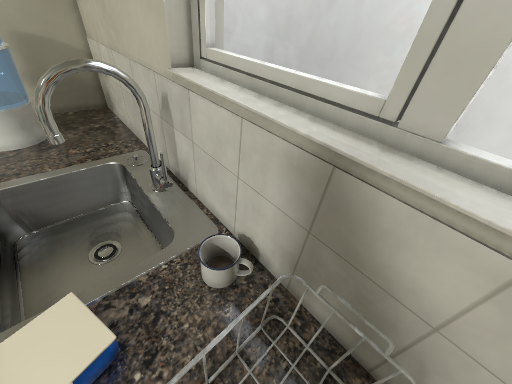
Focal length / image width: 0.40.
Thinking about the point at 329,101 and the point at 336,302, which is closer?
the point at 329,101

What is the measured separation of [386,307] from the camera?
300 millimetres

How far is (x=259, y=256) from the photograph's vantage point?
517 mm

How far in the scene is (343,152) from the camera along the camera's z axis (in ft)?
0.844

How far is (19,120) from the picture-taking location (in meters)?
0.767

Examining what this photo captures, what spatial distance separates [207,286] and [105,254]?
0.426 metres

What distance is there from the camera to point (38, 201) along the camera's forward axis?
2.260ft

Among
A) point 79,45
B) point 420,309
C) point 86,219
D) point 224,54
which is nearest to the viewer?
point 420,309

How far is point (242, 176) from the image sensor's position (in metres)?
0.449

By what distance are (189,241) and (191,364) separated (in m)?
0.333

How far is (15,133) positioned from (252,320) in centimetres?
102.5

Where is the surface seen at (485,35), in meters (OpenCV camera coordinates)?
(0.206, -0.140, 0.194)

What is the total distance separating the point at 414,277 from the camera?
255 millimetres

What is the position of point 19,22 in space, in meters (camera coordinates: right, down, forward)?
(-0.926, -0.663, 0.847)

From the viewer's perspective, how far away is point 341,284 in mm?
348

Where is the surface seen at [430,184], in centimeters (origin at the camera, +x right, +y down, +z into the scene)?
(17.5, -0.8, 21.7)

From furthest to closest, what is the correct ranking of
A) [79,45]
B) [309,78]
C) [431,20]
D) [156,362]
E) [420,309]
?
[79,45], [156,362], [309,78], [420,309], [431,20]

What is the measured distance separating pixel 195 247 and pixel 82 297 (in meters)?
0.230

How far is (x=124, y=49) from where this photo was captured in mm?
702

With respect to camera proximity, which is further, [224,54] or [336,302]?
[224,54]

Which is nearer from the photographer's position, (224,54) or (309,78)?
(309,78)

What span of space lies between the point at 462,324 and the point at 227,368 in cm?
33.4

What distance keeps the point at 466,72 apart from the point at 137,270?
0.605 meters
